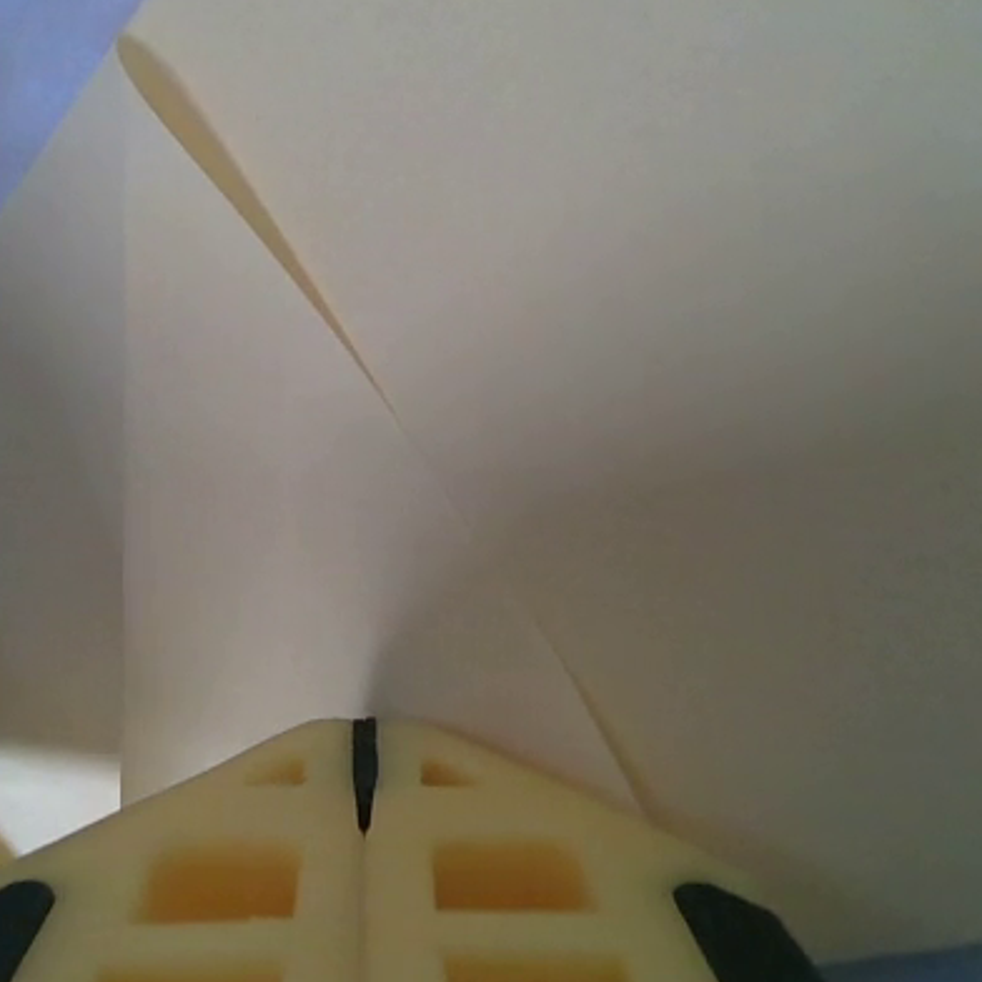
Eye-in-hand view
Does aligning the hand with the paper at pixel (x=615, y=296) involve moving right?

Yes.

